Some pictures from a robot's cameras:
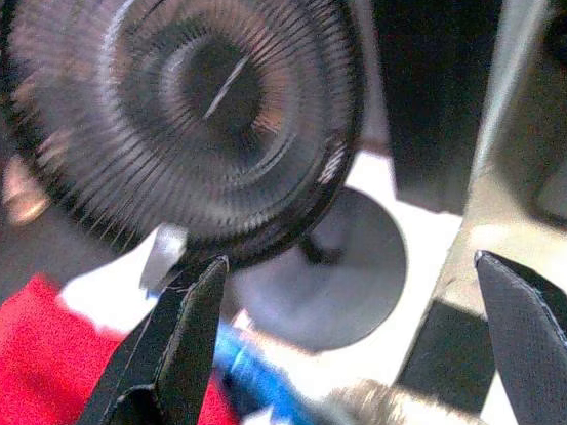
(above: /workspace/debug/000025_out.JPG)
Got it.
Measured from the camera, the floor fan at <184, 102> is 383 mm away.
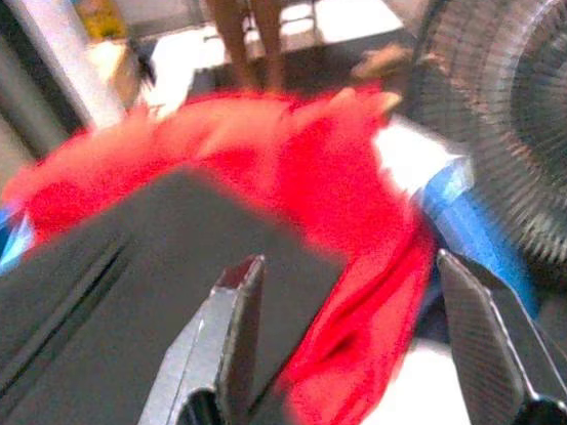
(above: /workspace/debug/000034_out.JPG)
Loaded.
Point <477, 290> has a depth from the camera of 85 mm.
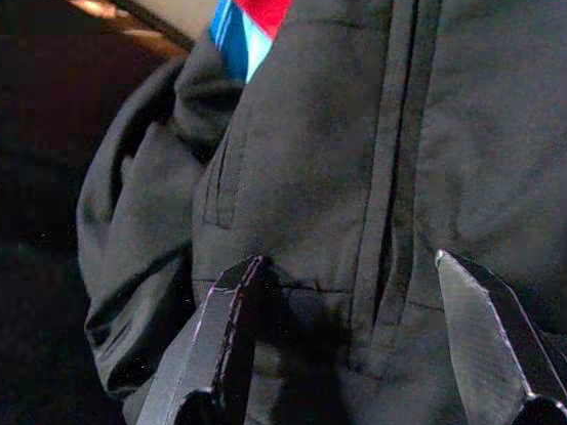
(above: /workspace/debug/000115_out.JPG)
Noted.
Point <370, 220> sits 107 mm from the camera.
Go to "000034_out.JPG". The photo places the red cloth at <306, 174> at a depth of 253 mm.
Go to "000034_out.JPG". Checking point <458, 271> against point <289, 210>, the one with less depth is point <458, 271>.
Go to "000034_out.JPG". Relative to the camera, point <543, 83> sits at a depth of 309 mm.
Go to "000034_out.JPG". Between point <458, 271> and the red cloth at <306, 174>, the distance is 164 mm.
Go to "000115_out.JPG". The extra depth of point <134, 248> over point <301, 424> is 21 mm.
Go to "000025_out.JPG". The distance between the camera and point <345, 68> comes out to 409 mm.
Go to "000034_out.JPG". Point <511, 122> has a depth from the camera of 326 mm.
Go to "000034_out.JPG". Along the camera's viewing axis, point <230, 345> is 75 mm out.
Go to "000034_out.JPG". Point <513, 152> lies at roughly 333 mm from the camera.
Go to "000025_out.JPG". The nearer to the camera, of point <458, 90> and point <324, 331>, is point <458, 90>.
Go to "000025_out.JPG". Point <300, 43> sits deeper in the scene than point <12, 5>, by 83 mm.
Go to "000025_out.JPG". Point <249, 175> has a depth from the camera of 422 mm.
